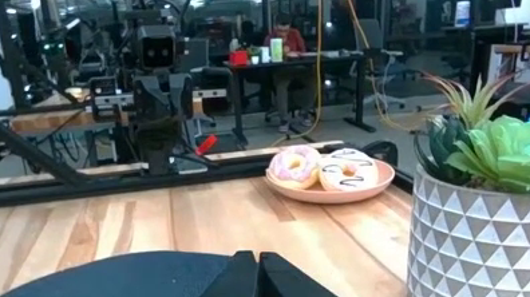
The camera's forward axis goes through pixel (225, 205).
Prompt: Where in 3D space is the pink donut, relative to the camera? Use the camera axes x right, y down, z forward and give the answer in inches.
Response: (4.5, -2.3, 26.8)

